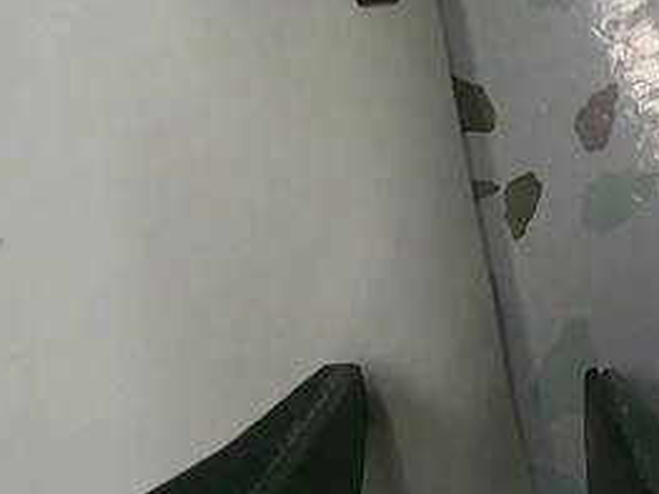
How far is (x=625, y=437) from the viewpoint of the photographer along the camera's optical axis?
106mm

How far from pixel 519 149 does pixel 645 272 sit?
0.089 feet

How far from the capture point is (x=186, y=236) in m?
0.18

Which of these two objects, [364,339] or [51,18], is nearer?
[364,339]

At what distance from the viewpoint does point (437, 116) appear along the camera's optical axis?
15.6 cm

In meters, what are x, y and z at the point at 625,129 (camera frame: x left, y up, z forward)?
(-0.044, 0.018, 0.141)

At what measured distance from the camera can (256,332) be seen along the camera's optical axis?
0.18 m

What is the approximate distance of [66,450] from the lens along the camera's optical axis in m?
0.20

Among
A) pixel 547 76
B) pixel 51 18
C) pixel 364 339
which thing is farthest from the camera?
pixel 51 18

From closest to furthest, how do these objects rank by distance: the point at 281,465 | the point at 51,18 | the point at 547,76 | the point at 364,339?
the point at 281,465 < the point at 547,76 < the point at 364,339 < the point at 51,18

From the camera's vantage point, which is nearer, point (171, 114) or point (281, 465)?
point (281, 465)

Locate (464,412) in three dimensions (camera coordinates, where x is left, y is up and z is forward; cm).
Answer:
(-2.2, -2.7, 15.9)

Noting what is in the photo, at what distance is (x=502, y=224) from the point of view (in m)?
0.15

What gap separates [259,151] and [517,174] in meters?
0.05

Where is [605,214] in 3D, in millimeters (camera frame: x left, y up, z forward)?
(-42, 5, 144)

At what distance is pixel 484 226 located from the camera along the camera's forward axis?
154 mm

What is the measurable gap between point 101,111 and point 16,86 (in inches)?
0.80

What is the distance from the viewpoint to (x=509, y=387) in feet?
0.51

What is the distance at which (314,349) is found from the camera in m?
0.17

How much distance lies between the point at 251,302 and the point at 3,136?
61mm

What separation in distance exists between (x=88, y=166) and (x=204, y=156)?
2.5 cm

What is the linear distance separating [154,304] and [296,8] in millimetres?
60
